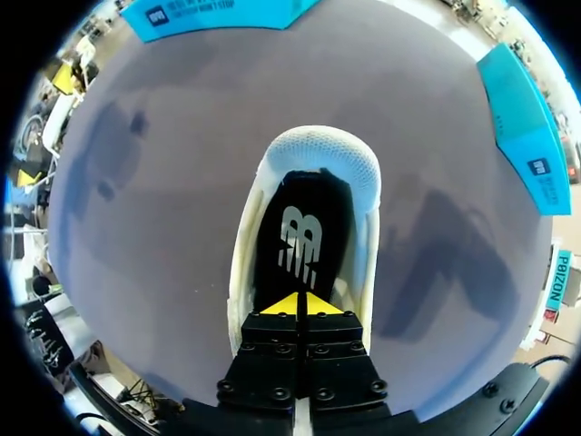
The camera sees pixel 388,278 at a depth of 18 cm.
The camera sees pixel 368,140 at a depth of 18 cm.
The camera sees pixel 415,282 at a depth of 18 cm.
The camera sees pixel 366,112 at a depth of 18 cm.
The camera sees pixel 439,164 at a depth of 18 cm.
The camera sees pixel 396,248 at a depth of 18 cm.
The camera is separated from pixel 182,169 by 17 cm.
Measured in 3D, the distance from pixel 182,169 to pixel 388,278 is 25 cm.
